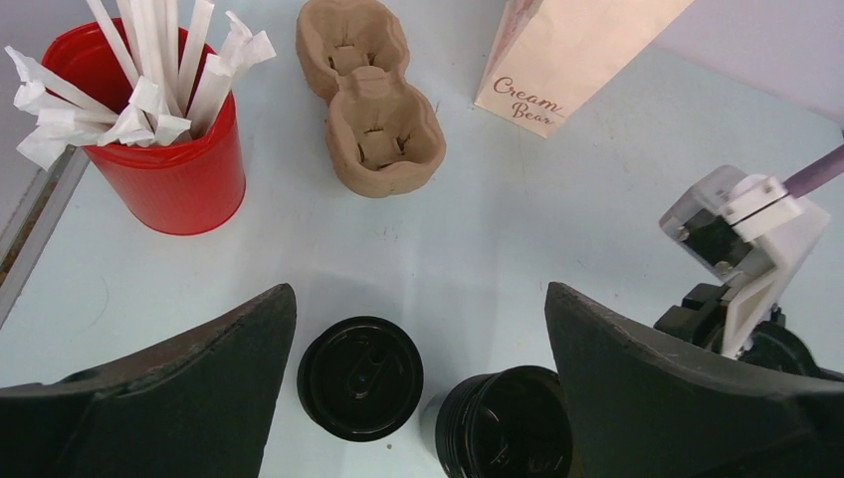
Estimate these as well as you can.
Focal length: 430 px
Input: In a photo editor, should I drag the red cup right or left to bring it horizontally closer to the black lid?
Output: right
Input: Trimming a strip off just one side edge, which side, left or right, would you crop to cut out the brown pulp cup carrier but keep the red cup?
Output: right
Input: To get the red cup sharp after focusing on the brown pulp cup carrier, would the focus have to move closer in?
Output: yes
